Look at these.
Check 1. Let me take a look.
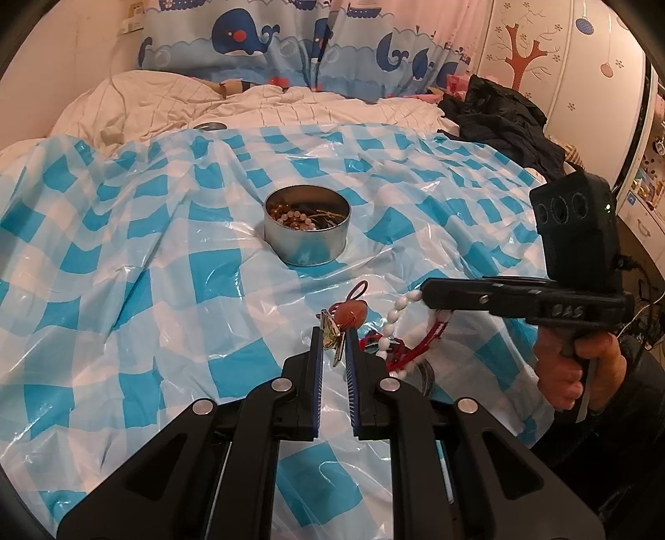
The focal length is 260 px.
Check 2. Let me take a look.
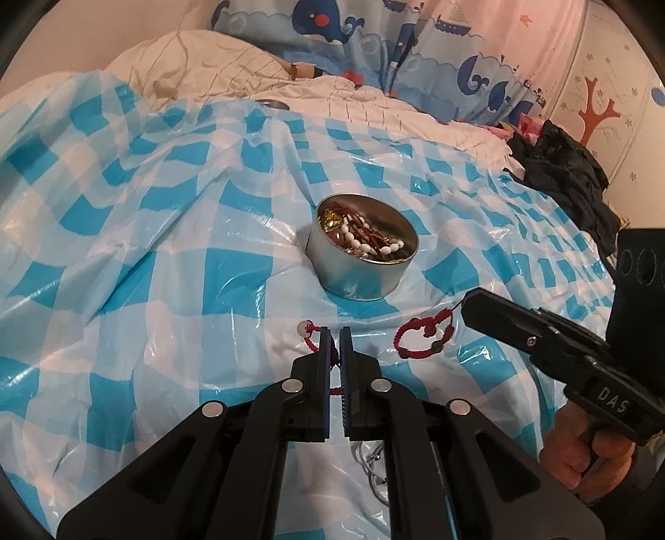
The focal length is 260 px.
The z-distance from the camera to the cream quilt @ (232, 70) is 23.2 inches.
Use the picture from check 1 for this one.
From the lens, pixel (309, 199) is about 12.6 inches away.
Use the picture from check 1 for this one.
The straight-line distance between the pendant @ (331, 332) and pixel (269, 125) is 27.4 inches.
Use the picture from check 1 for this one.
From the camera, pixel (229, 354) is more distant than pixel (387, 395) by 5.0 inches.
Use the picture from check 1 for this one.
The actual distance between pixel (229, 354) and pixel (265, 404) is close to 5.9 inches.
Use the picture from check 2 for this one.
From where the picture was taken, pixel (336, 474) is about 4.6 inches away.
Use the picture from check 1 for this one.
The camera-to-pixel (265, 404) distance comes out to 2.7 inches.
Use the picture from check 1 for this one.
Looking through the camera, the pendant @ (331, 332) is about 5.7 inches away.
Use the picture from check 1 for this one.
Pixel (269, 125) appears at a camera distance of 25.3 inches.
